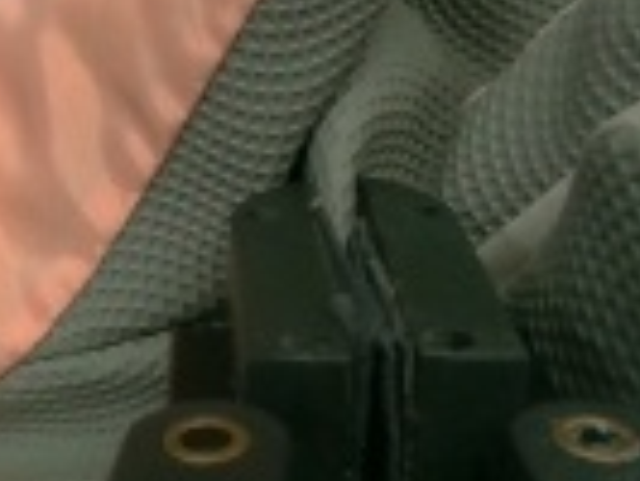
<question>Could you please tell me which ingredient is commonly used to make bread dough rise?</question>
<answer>Yeast</answer>
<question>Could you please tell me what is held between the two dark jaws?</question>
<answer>A fold of grey-green textured fabric is held between the two dark jaws.</answer>
<question>What depth would a depth sensor at the camera report for the spot at (x=295, y=26)? Report lengths in inches.</question>
<answer>4.1</answer>
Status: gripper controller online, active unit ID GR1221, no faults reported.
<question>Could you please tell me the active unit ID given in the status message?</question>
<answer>The active unit ID is GR1221.</answer>
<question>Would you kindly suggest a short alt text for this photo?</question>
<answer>Gripper pinching textured grey-green cloth</answer>
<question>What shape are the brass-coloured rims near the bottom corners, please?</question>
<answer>Round, like rings</answer>
